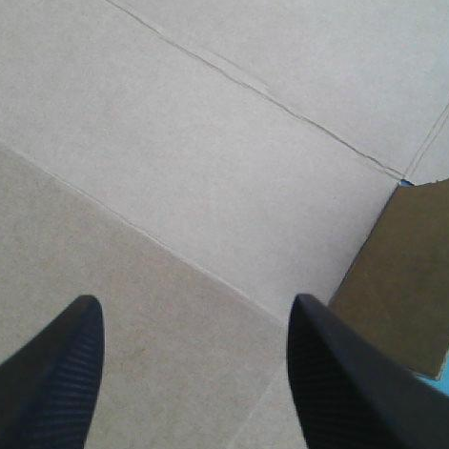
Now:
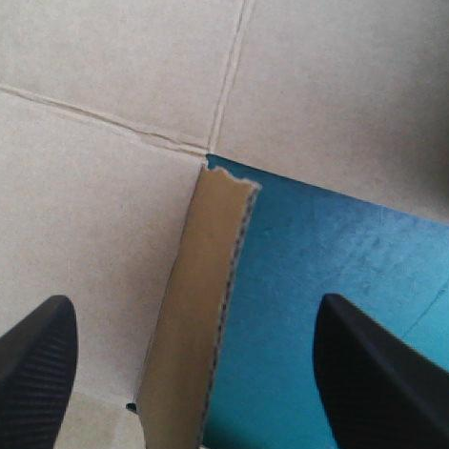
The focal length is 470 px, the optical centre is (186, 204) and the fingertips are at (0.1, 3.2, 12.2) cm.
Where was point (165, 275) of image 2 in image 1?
[354, 251]
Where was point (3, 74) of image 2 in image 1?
[279, 93]
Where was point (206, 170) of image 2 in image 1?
[405, 187]
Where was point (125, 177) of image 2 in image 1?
[342, 179]
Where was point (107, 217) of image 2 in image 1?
[323, 202]
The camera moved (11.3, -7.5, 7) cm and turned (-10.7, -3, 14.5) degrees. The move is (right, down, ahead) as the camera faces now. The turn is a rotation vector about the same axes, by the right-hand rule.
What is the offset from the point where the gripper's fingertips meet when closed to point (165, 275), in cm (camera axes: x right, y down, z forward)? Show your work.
Match in image 1: (354, 251)
Lens distortion: small
With the camera's turn undone = (354, 251) rotated by (10.7, 3, -14.5) degrees = (379, 116)
Disparity in x = 379 - 165 = 214 px
Pixels from centre = 379 - 186 = 193 px
Depth = (focal length * move right - pixels from centre * move ahead) / disparity = (470 * 11.3 - 193 * 7) / 214 = (5311 - 1351) / 214 = 3960 / 214 = 18.5 cm
Right of the camera = (x - centre x) * depth / focal length = (165 - 186) * 18.5 / 470 = -0.8 cm
Down from the camera = (y - centre y) * depth / focal length = (275 - 204) * 18.5 / 470 = 2.8 cm
From the fingertips = (right, down, depth) - fingertips = (-0.8, 2.8, 18.5) - (0.1, 3.2, 12.2) = (-0.9, -0.4, 6.3) cm
Between the fingers? no
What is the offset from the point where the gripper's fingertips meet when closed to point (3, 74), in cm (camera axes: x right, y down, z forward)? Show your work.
Match in image 1: (279, 93)
Lens distortion: small
With the camera's turn undone = (279, 93) rotated by (10.7, 3, -14.5) degrees = (267, -31)
Disparity in x = 267 - 3 = 264 px
Pixels from centre = 267 - 186 = 81 px
Depth = (focal length * move right - pixels from centre * move ahead) / disparity = (470 * 11.3 - 81 * 7) / 264 = (5311 - 567) / 264 = 4744 / 264 = 18.0 cm
Right of the camera = (x - centre x) * depth / focal length = (3 - 186) * 18.0 / 470 = -7.0 cm
Down from the camera = (y - centre y) * depth / focal length = (74 - 204) * 18.0 / 470 = -5.0 cm
From the fingertips = (right, down, depth) - fingertips = (-7.0, -5.0, 18.0) - (0.1, 3.2, 12.2) = (-7.1, -8.2, 5.8) cm
Between the fingers? no
